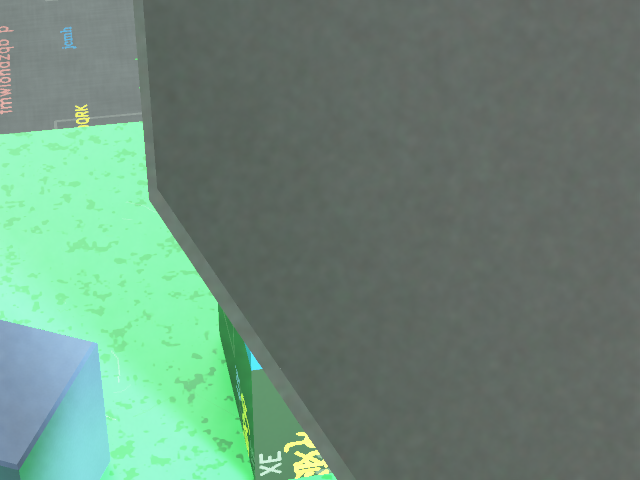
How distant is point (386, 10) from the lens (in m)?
0.34

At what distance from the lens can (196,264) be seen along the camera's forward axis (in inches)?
19.85

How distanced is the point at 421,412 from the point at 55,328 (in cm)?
29.8

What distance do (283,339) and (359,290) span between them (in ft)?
0.20

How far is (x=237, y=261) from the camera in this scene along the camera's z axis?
46.8 cm

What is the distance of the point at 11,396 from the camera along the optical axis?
555mm

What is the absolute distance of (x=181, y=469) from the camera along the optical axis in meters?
0.61

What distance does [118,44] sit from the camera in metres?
2.39

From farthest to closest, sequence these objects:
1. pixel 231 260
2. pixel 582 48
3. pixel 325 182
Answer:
pixel 231 260 > pixel 325 182 > pixel 582 48

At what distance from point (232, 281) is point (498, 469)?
0.14 metres

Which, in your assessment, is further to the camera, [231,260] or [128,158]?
[128,158]

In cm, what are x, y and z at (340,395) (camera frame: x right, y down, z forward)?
(0.5, 3.6, 42.6)

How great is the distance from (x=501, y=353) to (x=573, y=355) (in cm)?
2.8

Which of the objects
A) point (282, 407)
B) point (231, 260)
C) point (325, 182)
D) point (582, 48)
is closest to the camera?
point (582, 48)

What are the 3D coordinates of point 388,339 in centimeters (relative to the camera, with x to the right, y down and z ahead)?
(1.4, 2.1, 38.8)

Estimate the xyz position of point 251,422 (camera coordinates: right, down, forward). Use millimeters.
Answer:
(-22, 58, 588)

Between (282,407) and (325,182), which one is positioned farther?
(282,407)

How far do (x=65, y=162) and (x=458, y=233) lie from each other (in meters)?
0.41

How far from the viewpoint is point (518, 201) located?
0.31 metres

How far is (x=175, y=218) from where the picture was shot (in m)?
0.51

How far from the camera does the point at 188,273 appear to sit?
68.0cm

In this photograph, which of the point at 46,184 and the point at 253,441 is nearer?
the point at 253,441

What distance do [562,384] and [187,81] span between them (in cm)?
17.3
